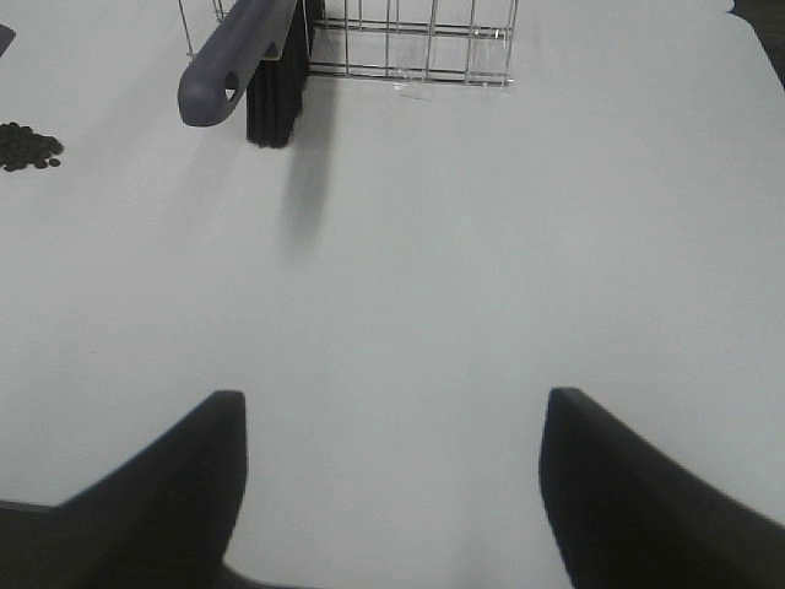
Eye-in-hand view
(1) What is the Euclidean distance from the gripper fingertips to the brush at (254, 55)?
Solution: 323 millimeters.
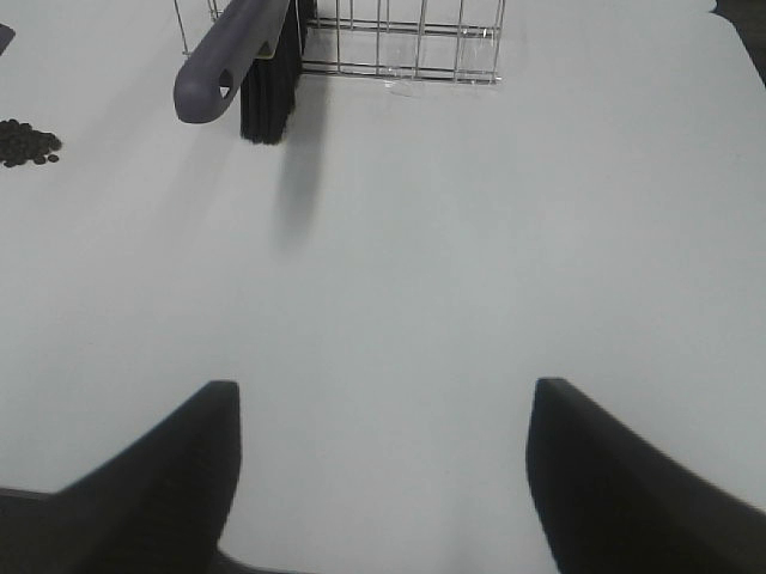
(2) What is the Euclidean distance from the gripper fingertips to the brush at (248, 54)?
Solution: 323 millimeters.
